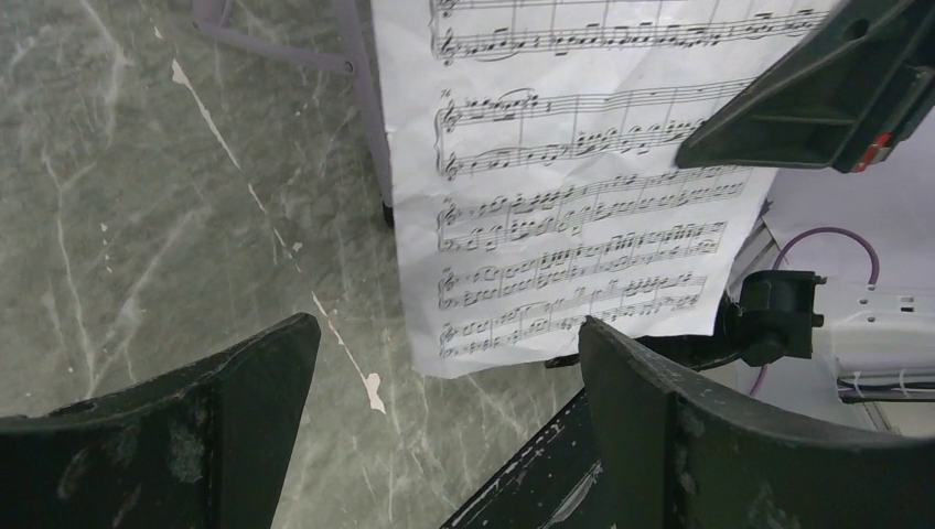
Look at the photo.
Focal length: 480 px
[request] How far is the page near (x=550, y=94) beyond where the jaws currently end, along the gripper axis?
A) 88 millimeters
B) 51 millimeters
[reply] A)
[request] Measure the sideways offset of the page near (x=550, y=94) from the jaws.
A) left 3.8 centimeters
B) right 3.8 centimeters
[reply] B)
